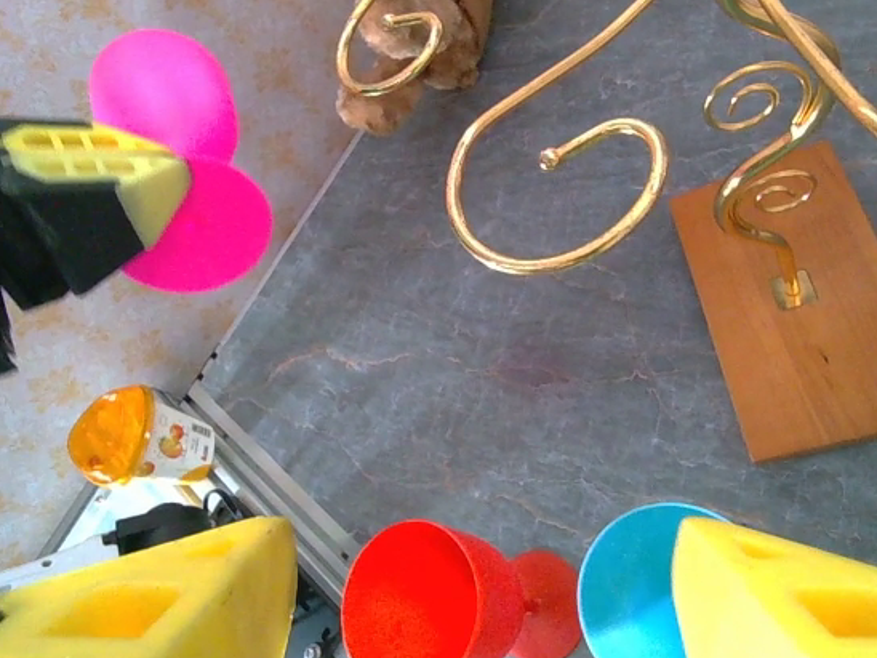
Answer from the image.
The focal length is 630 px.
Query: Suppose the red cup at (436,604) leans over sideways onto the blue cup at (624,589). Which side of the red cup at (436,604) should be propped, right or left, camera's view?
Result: right
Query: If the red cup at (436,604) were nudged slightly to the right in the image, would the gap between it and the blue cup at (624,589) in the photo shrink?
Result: yes
